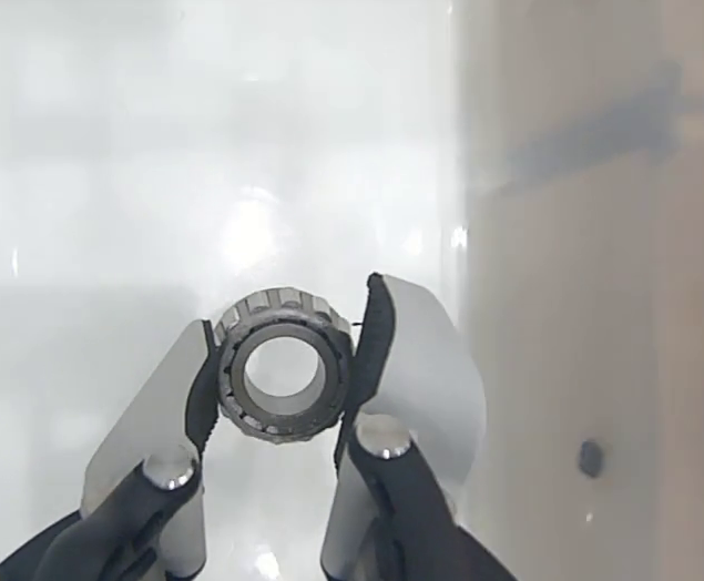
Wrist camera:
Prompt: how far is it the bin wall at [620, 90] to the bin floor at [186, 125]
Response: 11.6 centimeters

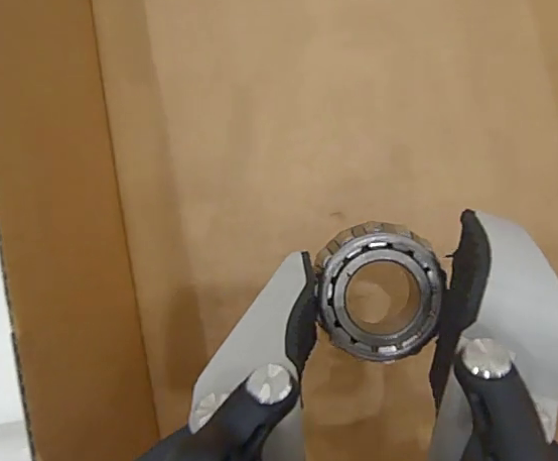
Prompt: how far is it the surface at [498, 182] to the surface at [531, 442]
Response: 11.3 centimeters

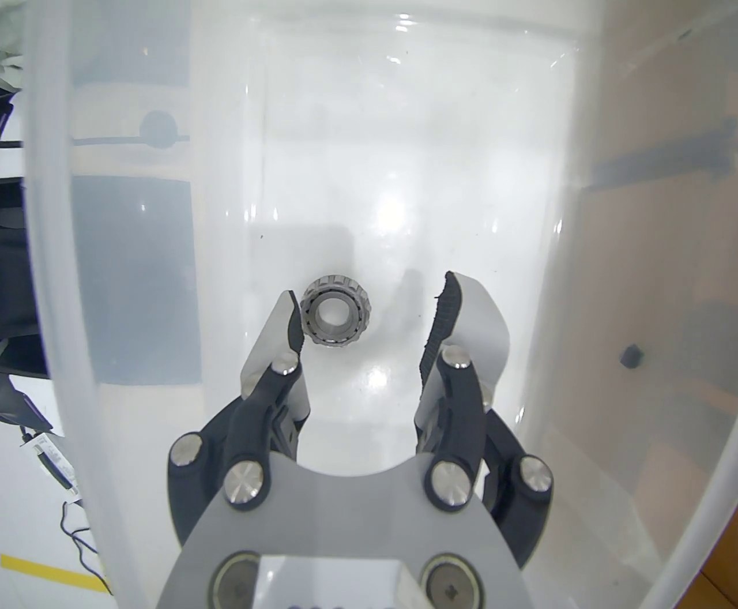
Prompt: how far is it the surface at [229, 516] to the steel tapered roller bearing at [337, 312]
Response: 10.1 centimeters

